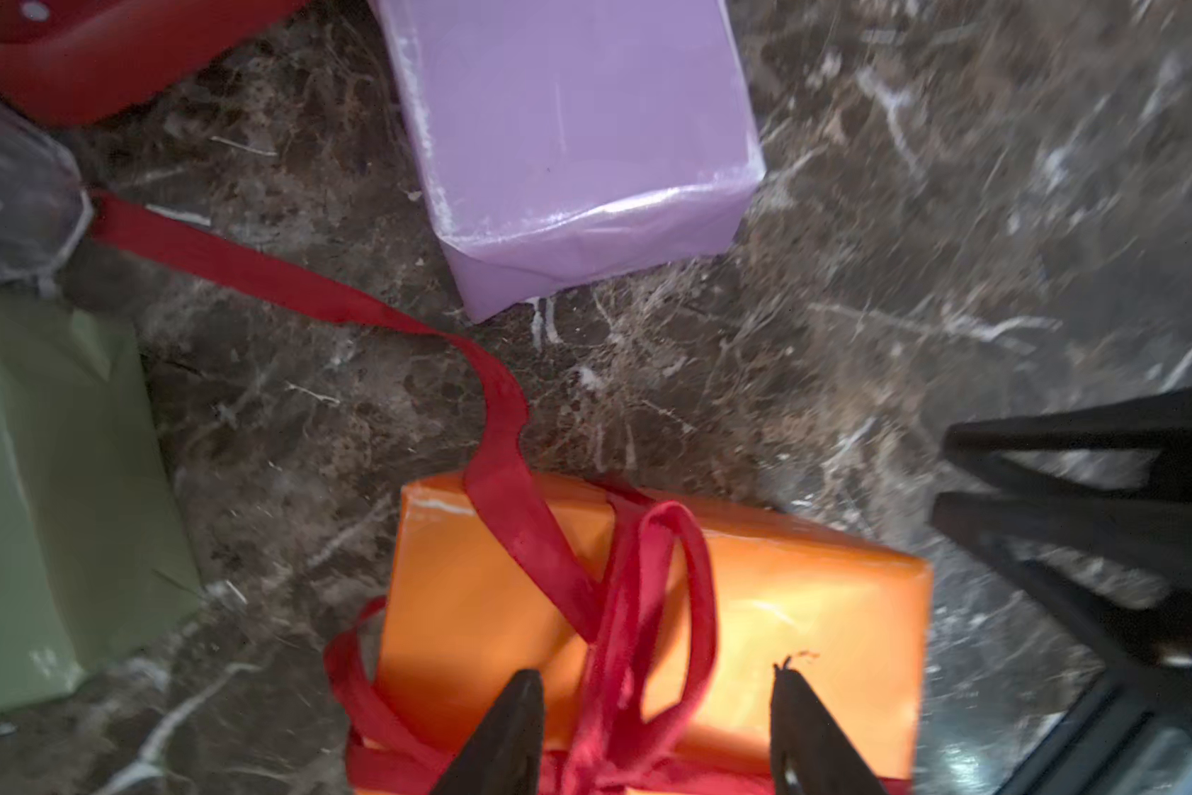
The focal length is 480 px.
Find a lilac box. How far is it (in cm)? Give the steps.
Pixel: (579, 110)
Edges: (417, 163), (743, 78)
Span in pixels = sqrt((743 - 417)^2 + (163 - 78)^2) = 337 px
True span: about 12.6 cm
Depth = focal length * true span / span in pixels = 480 * 12.6 / 337 = 17.9 cm
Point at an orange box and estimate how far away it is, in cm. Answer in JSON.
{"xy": [825, 600], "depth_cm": 15.7}
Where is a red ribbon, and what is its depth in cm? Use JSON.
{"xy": [617, 757], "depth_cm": 13.1}
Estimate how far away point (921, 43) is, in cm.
28.9
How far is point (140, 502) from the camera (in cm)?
19.9
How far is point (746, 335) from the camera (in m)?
0.27
